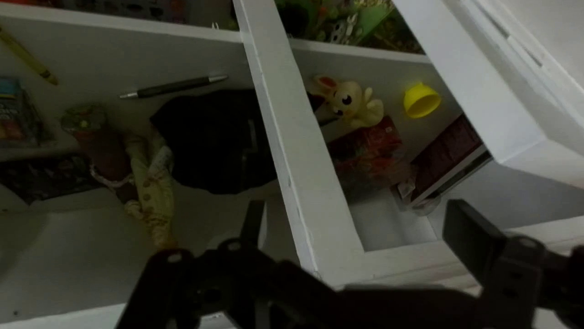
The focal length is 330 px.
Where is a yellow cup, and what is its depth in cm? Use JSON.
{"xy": [420, 100], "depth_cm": 54.8}
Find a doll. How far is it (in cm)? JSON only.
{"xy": [153, 197], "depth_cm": 43.3}
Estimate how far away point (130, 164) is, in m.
0.476
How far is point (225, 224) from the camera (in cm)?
69.8
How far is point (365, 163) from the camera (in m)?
0.641
